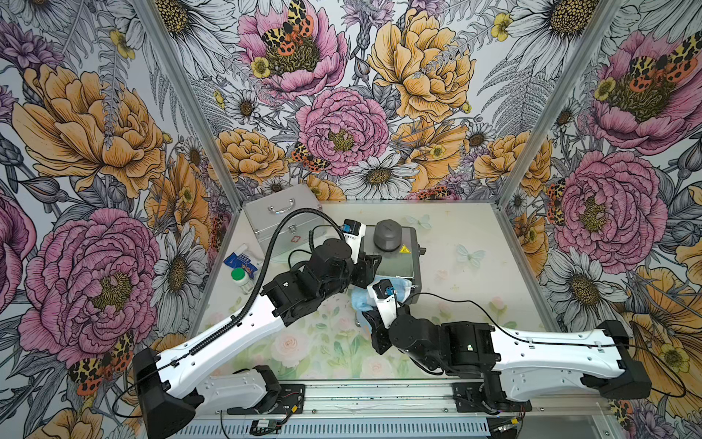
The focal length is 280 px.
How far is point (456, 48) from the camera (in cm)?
81.8
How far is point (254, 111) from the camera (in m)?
0.957
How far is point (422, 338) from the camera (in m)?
0.437
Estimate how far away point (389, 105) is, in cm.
94.2
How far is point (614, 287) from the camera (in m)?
0.731
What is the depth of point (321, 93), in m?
0.912
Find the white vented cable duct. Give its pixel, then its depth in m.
(236, 429), 0.714 m
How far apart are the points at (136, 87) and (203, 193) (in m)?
0.390
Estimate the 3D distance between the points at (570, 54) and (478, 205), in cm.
60.5
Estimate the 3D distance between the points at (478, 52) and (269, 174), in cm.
85.9
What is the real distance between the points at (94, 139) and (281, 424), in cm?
79.3
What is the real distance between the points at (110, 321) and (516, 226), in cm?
137.2
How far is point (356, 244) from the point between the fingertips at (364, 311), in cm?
17.1
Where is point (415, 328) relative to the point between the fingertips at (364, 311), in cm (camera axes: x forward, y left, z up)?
-20.3, -8.0, 3.5
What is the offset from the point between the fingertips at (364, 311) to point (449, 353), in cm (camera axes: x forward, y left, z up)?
-17.6, -14.3, -1.9
